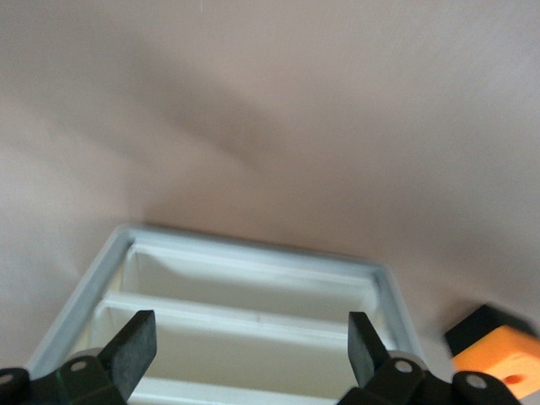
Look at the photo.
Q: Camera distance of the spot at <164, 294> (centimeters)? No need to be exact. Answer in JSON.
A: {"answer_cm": 36}
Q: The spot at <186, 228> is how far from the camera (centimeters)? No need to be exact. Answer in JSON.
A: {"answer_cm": 34}
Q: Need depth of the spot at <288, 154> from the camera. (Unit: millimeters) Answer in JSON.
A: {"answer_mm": 291}
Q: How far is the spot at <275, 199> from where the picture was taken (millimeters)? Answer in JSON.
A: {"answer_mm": 319}
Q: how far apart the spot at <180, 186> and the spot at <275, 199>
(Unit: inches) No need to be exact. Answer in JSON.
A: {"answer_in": 4}
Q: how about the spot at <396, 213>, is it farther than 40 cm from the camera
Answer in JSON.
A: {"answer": false}
